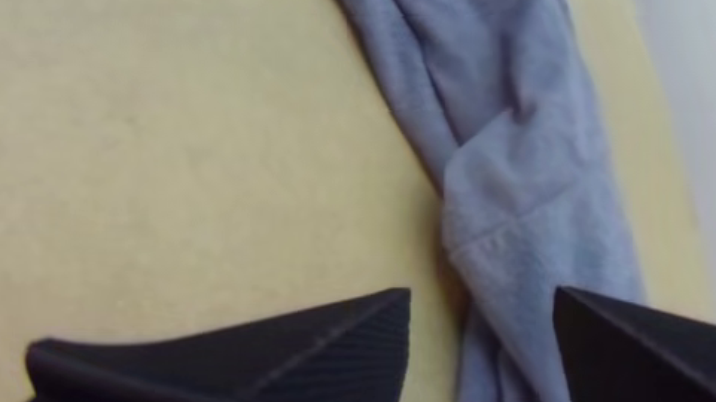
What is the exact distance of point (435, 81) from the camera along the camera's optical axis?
231mm

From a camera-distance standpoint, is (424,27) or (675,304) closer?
(424,27)

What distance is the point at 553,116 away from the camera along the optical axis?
0.643 feet

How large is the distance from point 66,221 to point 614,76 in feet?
1.326

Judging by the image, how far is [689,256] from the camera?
1.218ft

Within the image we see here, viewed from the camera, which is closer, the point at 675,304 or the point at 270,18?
the point at 270,18

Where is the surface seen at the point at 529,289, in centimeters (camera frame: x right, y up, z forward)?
(6.1, -3.3, 17.8)

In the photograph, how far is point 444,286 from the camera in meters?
0.216

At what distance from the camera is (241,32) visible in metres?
0.195

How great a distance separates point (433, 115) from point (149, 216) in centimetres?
13.1

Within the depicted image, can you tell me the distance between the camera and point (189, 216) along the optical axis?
165mm

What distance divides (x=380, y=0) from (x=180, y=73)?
103 millimetres

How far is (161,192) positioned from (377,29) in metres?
0.124

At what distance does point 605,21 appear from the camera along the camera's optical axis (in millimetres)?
409

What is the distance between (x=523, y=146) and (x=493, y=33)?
2.72 inches

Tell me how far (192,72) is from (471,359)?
155mm

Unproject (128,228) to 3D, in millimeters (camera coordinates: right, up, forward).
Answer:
(-74, -10, 152)

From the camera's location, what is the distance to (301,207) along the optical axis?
0.623ft

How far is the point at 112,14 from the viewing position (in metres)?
0.165

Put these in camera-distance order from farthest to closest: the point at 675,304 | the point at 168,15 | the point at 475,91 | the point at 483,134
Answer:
the point at 675,304 > the point at 475,91 > the point at 483,134 > the point at 168,15

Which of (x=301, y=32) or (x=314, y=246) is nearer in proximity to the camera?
(x=314, y=246)

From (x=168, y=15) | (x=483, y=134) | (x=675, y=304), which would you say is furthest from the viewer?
(x=675, y=304)

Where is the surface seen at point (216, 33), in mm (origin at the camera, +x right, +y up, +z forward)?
(-58, 63, 188)
